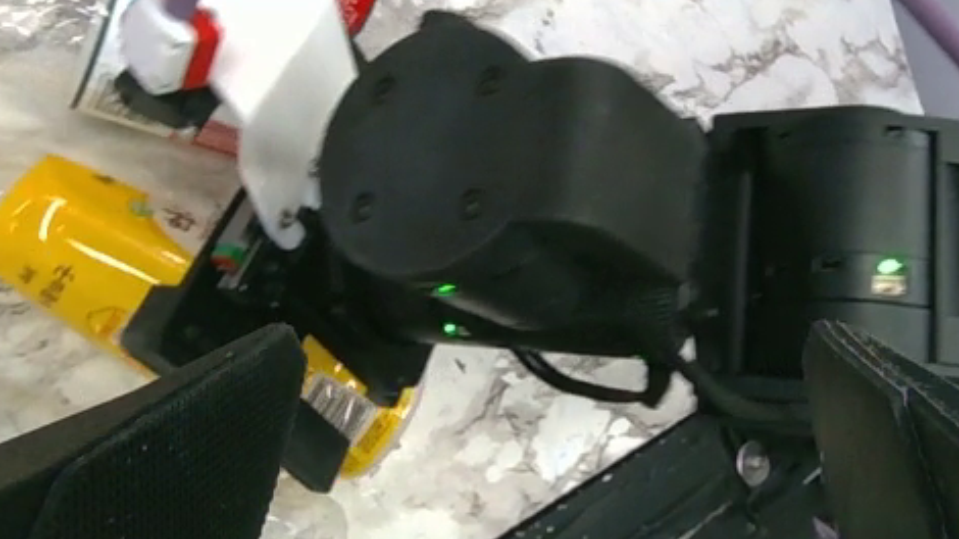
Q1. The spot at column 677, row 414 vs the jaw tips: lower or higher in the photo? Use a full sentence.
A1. The spot at column 677, row 414 is lower in the photo.

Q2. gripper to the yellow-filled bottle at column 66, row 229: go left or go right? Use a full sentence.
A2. Aligning the TCP with the yellow-filled bottle at column 66, row 229 requires a shift to the left.

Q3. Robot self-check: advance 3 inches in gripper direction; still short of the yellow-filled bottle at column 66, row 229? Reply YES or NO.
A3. YES

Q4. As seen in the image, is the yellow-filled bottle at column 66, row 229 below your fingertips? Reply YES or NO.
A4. NO.

